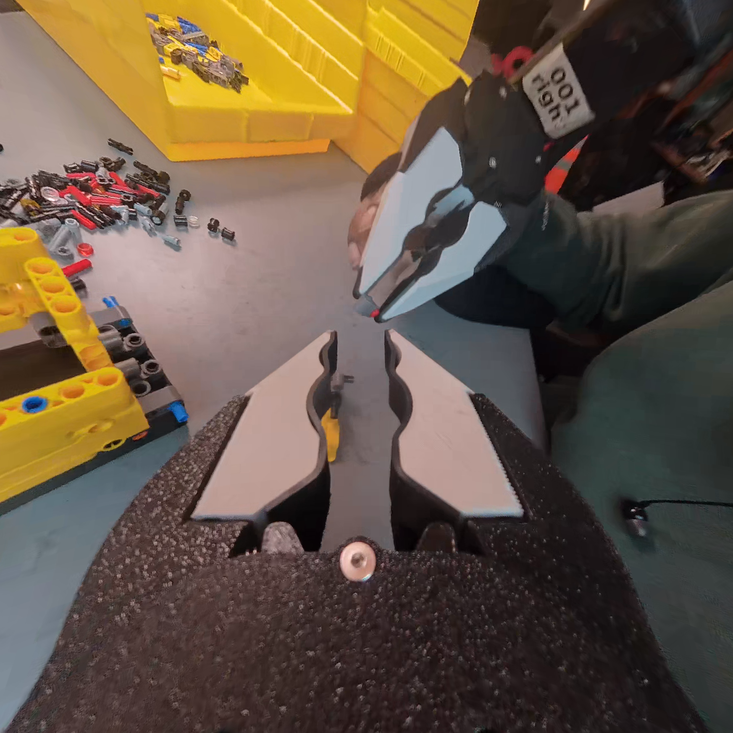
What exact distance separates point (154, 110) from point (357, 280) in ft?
0.744

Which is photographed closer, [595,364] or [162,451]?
[162,451]

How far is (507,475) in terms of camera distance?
7.1 cm

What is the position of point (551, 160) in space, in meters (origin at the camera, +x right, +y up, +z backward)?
(0.118, 0.132, -0.197)

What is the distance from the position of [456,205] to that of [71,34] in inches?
13.72

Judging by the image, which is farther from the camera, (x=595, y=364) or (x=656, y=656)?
(x=595, y=364)

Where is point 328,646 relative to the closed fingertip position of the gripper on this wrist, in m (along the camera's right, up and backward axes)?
(-0.005, -0.053, 0.110)

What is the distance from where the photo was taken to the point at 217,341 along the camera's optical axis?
0.628ft

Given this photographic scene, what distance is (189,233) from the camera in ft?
0.747

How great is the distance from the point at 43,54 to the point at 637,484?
569mm

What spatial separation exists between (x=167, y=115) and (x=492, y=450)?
298 millimetres

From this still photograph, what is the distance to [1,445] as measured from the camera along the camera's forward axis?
81 millimetres

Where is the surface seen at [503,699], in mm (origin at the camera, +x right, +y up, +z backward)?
(17, -42, -39)

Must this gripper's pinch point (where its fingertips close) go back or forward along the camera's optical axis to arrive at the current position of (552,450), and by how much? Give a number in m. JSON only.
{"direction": "forward", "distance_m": 0.092}

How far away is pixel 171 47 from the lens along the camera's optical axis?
0.335 m

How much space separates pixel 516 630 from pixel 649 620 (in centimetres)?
18.8

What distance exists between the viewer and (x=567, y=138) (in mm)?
182

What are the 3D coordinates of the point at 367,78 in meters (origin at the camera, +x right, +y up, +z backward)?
(0.001, 0.301, -0.322)

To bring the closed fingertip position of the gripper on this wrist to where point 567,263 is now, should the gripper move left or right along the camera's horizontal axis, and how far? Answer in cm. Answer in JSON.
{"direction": "right", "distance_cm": 20.6}

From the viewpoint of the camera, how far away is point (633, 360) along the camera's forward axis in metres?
0.227

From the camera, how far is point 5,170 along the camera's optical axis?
19.6 centimetres

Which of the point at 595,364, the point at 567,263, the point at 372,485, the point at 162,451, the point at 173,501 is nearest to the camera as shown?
the point at 173,501

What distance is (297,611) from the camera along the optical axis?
46 mm

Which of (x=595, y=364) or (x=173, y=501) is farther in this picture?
(x=595, y=364)

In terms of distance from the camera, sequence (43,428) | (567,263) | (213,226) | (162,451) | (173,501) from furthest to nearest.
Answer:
(567,263) → (213,226) → (162,451) → (43,428) → (173,501)

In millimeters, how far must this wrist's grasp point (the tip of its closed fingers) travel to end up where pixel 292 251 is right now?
151

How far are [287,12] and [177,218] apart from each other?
0.984 feet
